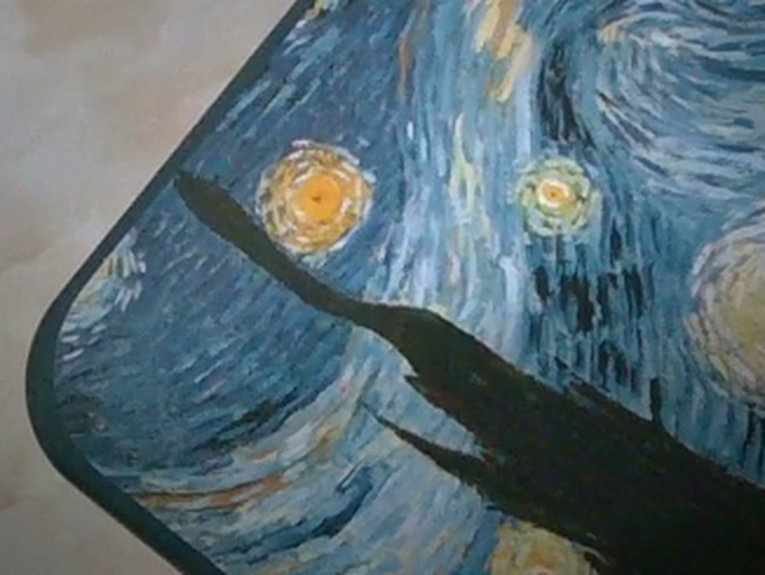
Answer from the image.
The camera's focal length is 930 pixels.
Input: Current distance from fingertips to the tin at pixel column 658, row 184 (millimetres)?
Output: About 49 mm.
